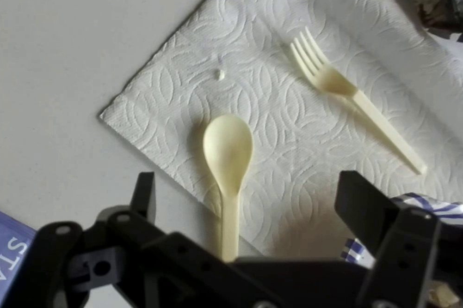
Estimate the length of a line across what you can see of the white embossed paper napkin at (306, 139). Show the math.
True size ≈ 20.3 cm
Opposite edges: (240, 213), (417, 20)
Size in pixels = √((417 - 240)² + (213 - 20)²) = 262 px
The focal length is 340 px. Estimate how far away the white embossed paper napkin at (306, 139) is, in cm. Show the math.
Distance = focal length · true size / size in pixels = 340 · 20.3 / 262 = 26.3 cm
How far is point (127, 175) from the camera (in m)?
0.23
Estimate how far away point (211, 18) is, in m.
0.24
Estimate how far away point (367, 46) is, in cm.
26.9
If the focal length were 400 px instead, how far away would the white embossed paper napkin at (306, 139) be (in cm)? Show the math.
Distance = focal length · true size / size in pixels = 400 · 20.3 / 262 = 31.0 cm
